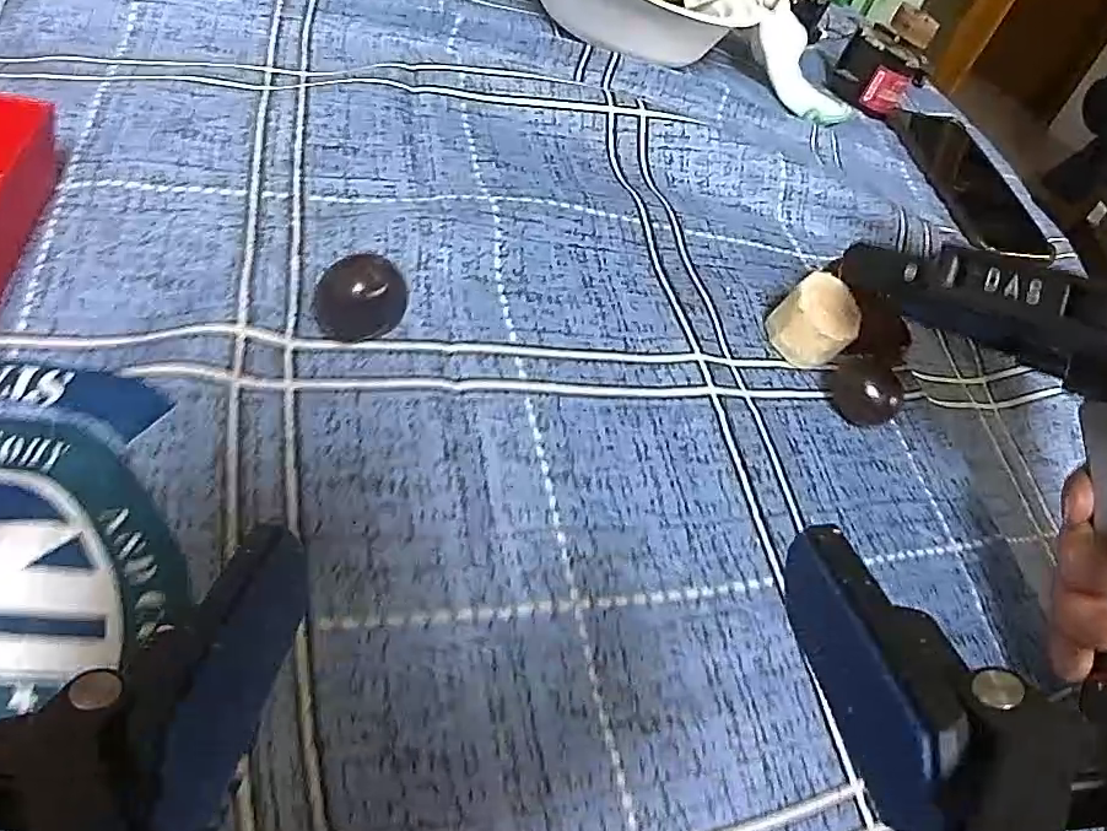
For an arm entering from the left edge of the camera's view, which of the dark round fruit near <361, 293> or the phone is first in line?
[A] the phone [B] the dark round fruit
B
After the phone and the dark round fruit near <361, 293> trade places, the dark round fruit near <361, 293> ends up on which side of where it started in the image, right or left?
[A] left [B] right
B
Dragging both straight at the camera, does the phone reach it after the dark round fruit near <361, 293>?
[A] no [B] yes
B
